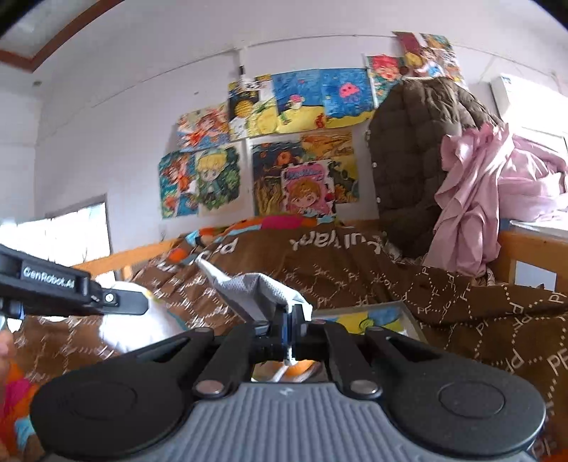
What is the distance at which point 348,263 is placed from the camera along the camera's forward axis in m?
0.730

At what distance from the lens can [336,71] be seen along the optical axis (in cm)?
118.0

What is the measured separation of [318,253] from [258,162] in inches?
28.34

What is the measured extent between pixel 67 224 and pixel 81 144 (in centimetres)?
64.9

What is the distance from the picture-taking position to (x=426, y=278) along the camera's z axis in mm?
553

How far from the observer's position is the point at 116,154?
4.645 ft

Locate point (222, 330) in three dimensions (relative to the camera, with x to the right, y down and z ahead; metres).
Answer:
(-0.157, 0.200, 0.595)

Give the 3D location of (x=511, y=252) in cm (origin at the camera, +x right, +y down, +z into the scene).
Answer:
(47.2, 1.1, 40.5)

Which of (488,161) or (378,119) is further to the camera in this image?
(378,119)

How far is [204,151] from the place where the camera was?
4.362ft

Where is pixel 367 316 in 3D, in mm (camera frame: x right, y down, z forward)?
(177, 154, 551)

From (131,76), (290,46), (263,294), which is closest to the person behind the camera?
(263,294)

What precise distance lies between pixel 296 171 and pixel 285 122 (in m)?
0.270

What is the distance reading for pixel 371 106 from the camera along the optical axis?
3.870 feet

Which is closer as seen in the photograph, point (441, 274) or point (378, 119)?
point (441, 274)

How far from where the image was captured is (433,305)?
0.484m

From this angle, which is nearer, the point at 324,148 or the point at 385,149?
the point at 385,149

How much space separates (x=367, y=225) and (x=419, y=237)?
430 mm

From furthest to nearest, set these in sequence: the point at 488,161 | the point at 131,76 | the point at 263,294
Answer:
the point at 131,76, the point at 488,161, the point at 263,294

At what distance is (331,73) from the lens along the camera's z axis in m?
1.186

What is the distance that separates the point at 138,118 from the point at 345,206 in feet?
4.602

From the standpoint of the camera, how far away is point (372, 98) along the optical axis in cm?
117.4

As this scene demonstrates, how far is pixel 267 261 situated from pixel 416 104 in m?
0.731
